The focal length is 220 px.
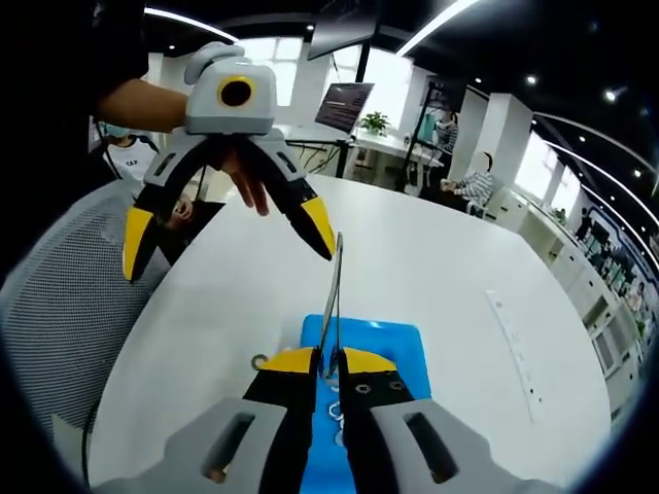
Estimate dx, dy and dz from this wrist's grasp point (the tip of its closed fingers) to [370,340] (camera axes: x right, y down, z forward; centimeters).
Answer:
(3.9, 3.6, 9.7)

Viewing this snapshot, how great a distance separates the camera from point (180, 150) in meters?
0.124

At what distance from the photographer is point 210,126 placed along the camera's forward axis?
134mm

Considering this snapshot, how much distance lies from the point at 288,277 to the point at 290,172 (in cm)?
17.6

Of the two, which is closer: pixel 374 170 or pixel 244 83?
pixel 244 83

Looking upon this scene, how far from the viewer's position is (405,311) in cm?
29.8

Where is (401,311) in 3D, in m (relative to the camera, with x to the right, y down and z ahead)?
(0.102, 0.087, 0.297)

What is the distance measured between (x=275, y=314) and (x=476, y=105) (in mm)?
4891

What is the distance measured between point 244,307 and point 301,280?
0.303ft

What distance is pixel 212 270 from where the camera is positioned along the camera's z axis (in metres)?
0.286

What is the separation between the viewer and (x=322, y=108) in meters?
0.844

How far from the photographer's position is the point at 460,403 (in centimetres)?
18.3

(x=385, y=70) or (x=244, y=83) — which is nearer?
(x=244, y=83)

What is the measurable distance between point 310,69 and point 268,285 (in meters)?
4.331

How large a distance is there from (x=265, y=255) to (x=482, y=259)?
52.4 centimetres

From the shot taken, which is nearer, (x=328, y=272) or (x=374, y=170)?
(x=328, y=272)

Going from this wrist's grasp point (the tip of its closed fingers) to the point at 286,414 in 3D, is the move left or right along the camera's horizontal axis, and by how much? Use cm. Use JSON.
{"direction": "left", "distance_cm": 1.7}

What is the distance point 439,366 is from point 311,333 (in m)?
0.176

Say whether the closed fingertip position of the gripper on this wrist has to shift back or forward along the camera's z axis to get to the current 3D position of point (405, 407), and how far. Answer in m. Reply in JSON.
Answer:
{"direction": "back", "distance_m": 0.072}

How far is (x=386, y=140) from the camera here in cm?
227.7

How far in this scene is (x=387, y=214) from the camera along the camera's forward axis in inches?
21.72

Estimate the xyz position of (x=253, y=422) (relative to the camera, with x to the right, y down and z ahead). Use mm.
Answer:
(-22, 49, 45)

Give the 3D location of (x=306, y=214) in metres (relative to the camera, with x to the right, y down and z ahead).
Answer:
(-0.019, -0.028, 0.163)

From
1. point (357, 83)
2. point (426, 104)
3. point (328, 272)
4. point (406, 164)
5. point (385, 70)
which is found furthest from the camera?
point (385, 70)

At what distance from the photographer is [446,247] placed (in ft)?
1.572

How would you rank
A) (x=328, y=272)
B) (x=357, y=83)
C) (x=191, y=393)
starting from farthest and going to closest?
1. (x=357, y=83)
2. (x=328, y=272)
3. (x=191, y=393)

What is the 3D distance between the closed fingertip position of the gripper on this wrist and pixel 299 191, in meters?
0.120
